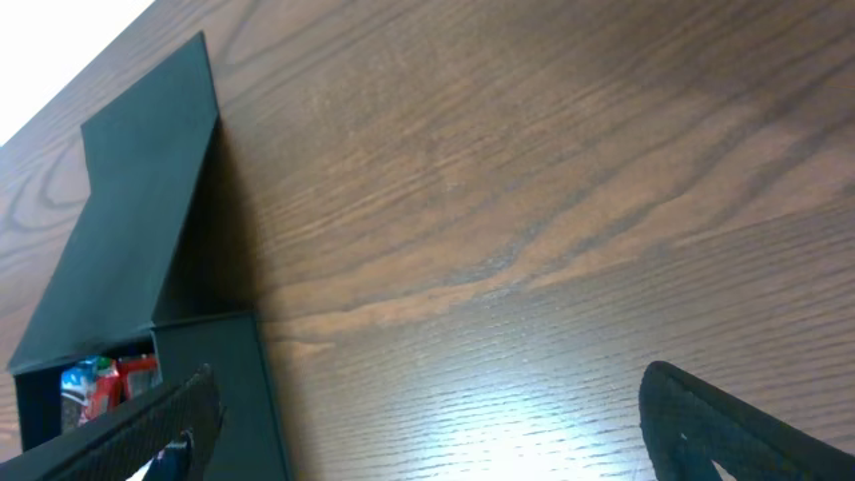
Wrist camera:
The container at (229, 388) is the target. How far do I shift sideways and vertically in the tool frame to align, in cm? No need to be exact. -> Left by 13 centimeters; down by 14 centimeters
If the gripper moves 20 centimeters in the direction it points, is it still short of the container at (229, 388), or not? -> No
